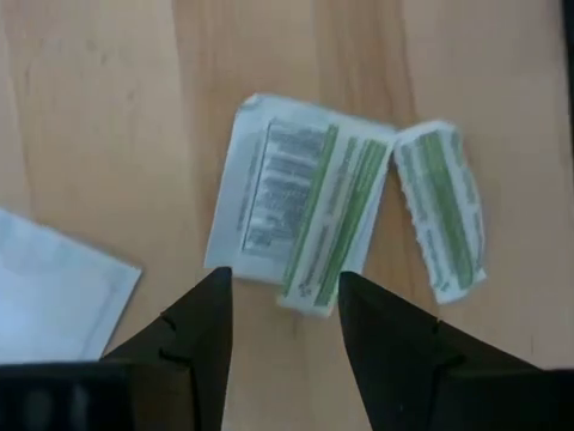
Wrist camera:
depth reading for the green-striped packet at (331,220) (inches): 5.0
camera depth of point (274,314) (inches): 4.8
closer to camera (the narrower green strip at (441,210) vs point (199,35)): point (199,35)
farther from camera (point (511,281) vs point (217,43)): point (511,281)
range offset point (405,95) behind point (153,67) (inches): 0.9
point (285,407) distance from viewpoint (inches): 4.9
